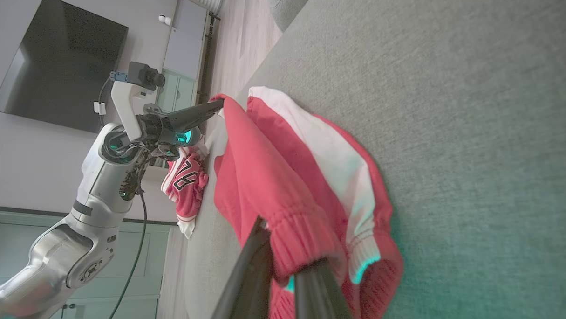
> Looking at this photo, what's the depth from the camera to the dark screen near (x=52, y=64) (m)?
1.976
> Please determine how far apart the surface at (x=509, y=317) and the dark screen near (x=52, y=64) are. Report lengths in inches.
117.2
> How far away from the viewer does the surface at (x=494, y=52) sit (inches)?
4.2
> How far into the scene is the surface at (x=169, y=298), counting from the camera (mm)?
2318
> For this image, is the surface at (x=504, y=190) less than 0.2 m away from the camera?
yes
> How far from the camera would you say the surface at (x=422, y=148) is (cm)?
12.3
